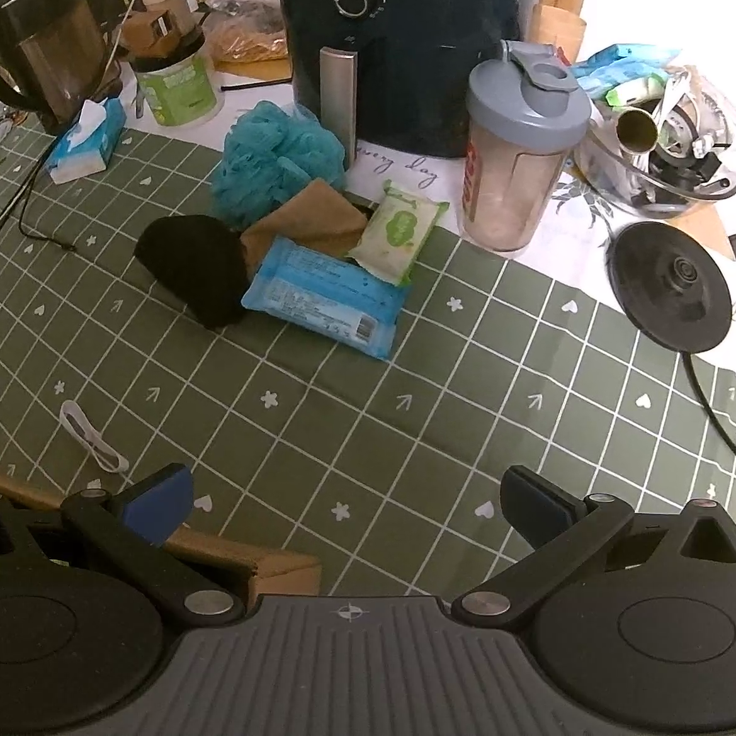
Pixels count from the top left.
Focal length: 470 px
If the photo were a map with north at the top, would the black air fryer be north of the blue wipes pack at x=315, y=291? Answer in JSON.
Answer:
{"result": "yes"}
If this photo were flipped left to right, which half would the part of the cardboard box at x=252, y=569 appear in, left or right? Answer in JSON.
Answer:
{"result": "right"}
